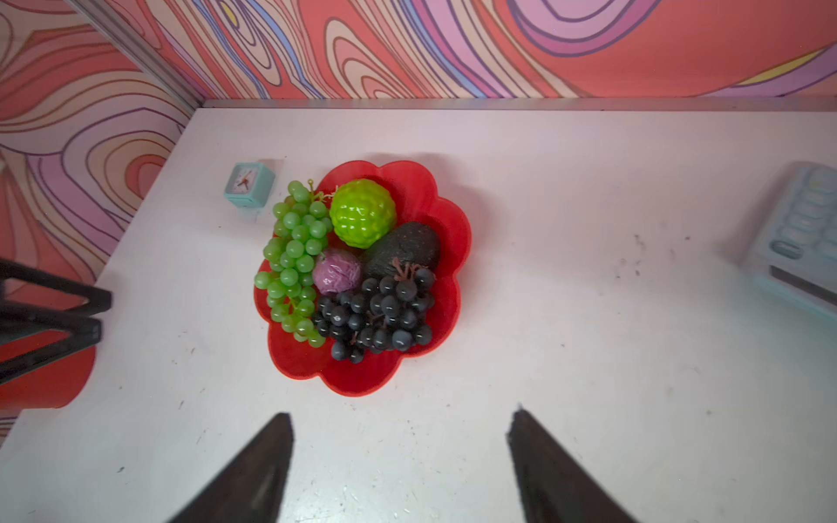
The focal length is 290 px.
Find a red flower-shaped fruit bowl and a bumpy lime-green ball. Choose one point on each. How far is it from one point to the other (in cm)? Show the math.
Red flower-shaped fruit bowl: at (303, 362), depth ≈ 31.0 cm
Bumpy lime-green ball: at (362, 204), depth ≈ 33.0 cm
Offset in the image plane ≈ 17.0 cm
Depth offset = 33.0 - 31.0 = 2.0 cm
Distance = √(offset in the image plane² + depth offset²) = √(17.0² + 2.0²) = 17.1 cm
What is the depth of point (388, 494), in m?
0.28
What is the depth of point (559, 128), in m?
0.37
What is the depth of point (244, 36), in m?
0.48
